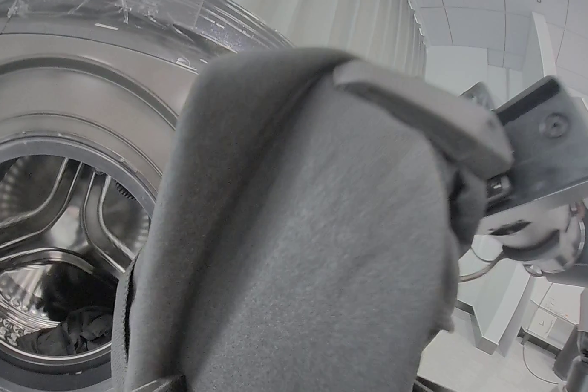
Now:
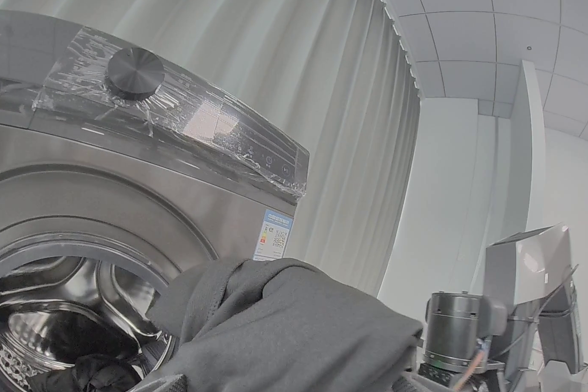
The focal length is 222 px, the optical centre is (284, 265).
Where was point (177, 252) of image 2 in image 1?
[156, 149]
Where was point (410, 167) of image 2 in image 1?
hidden
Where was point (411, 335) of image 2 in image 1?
moved
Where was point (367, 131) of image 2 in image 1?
hidden
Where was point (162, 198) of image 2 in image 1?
[136, 84]
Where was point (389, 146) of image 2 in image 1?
hidden
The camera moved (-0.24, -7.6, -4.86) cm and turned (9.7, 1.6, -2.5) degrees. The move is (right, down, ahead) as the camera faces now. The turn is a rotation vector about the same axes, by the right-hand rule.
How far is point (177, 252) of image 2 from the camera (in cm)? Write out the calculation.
In image 1: (156, 149)
Lens distortion: too large to triangulate
Depth by eye ≈ 25.7 cm
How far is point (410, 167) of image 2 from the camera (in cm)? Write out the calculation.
In image 1: hidden, so can't triangulate
Depth by eye ≈ 220.5 cm
